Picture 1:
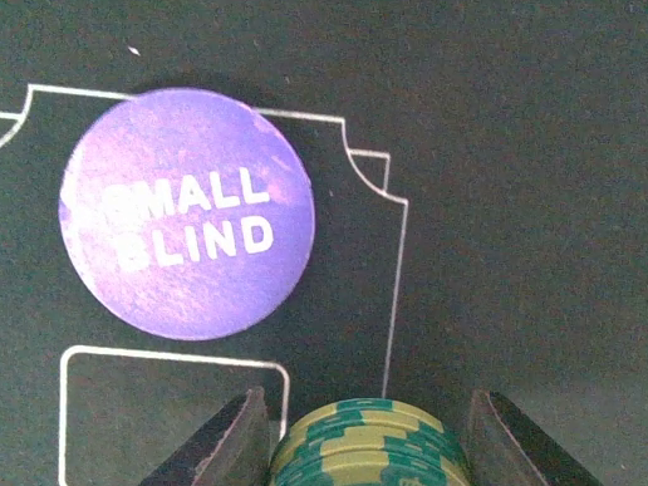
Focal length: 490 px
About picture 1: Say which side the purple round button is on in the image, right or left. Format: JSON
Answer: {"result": "left"}
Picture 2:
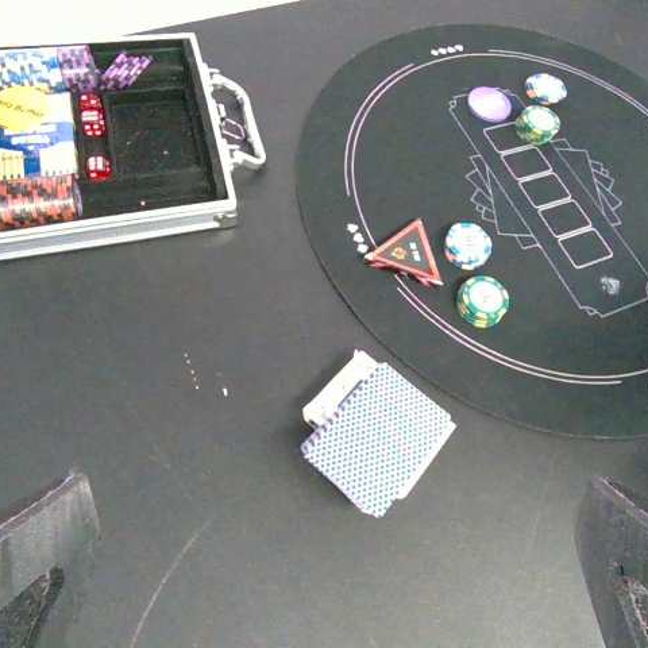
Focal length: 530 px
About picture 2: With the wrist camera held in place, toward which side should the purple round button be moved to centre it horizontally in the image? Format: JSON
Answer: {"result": "left"}
